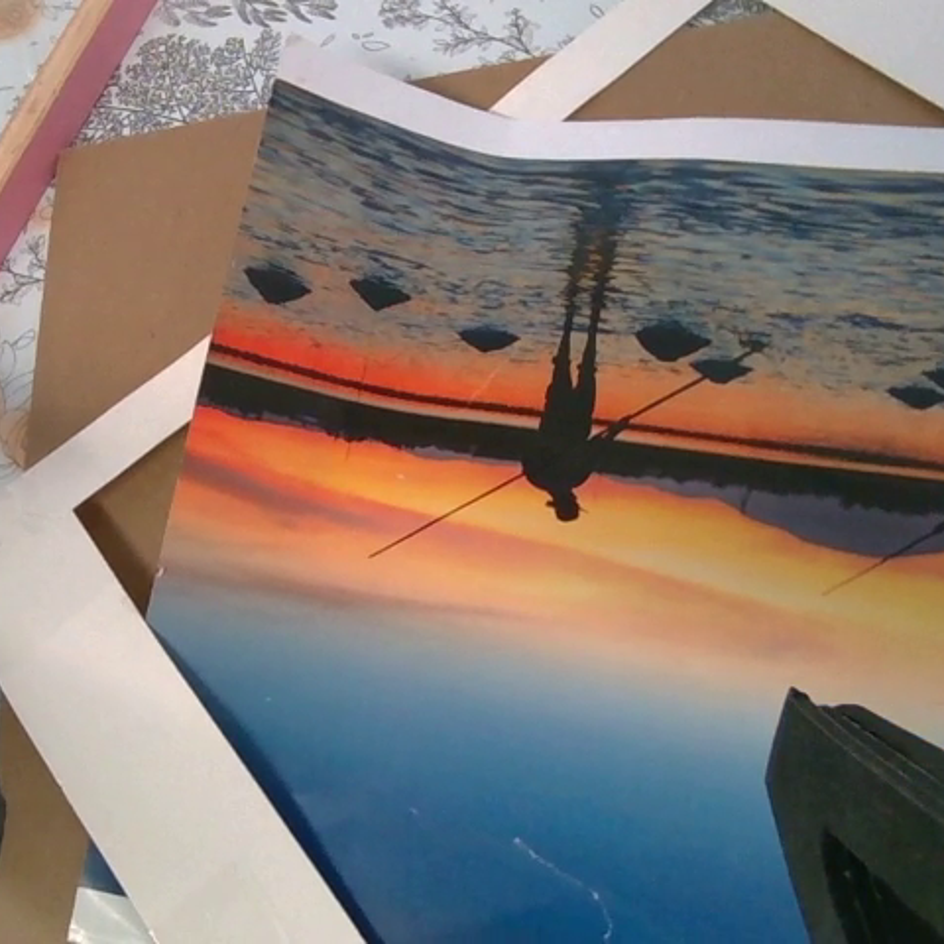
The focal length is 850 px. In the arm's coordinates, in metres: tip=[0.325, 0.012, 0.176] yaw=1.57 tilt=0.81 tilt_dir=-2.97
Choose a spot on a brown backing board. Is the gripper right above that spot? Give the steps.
Brown backing board: at (152, 187)
Where the gripper would land: (490, 784)
Offset right in the picture ≈ -0.127 m
Offset up in the picture ≈ 0.231 m
Picture right, in the arm's axes = (cos(yaw), sin(yaw)) = (cos(1.57), sin(1.57)) = (0.001, 1.000)
Picture up, in the arm's axes = (-sin(yaw), cos(yaw)) = (-1.000, 0.001)
Move = offset right × picture right + offset up × picture up = -0.127 × (0.001, 1.000) + 0.231 × (-1.000, 0.001) = (-0.231, -0.127) m
Target = tip + move = (0.325, 0.012) + (-0.231, -0.127) = (0.094, -0.115) m
Distance to move = √((-0.231)² + (-0.127)²) = 0.264 m
Lined up (within 0.02 m)? 0.264 ≥ 0.02, so no
